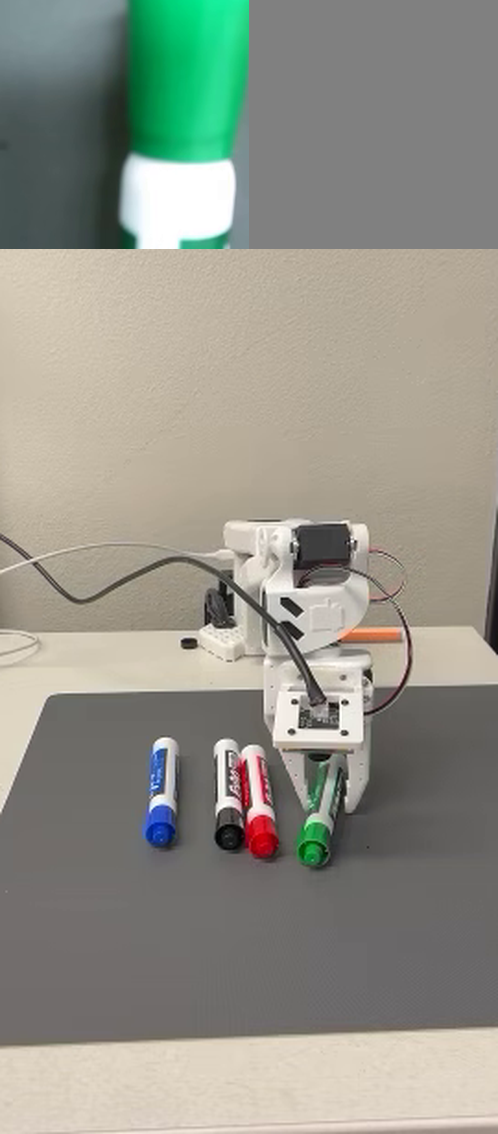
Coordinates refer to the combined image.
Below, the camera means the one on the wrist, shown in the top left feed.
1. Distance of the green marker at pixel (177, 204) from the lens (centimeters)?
Around 5.8 cm
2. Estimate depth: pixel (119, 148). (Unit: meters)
Around 0.077 m
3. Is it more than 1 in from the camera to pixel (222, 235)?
Yes
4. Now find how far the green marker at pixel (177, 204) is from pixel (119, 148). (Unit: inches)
Around 0.9 in
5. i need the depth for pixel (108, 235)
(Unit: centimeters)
Around 8.1 cm
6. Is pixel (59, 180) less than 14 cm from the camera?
Yes
